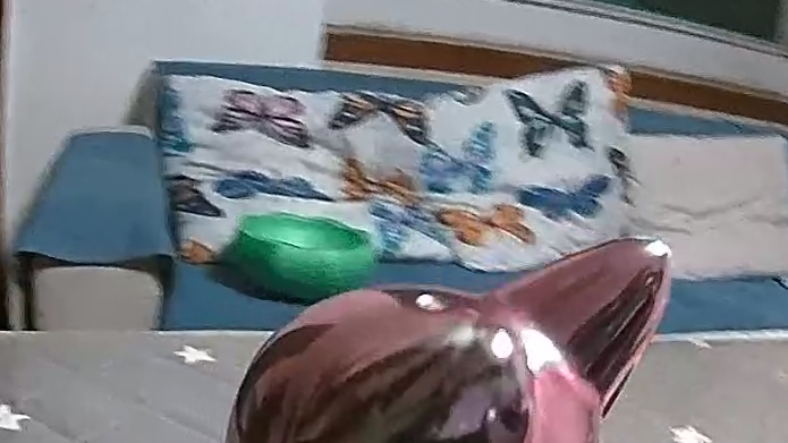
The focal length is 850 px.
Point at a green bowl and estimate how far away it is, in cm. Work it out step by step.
Pixel: (308, 260)
Endpoints: (225, 249), (374, 266)
Span in pixels = sqrt((374 - 225)^2 + (266 - 249)^2) = 150 px
Physical span ≈ 26.2 cm
Distance from the camera = focal length * physical span / span in pixels = 850 * 26.2 / 150 = 148.5 cm
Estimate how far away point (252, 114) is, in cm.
173.7
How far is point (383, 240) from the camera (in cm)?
174.3
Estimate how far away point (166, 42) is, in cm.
185.1
